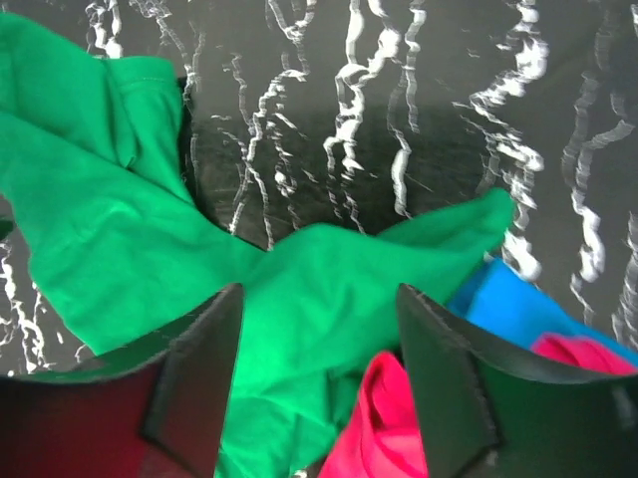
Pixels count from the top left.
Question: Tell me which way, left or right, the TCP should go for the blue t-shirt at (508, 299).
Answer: Right

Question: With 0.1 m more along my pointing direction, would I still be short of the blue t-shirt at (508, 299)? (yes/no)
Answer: No

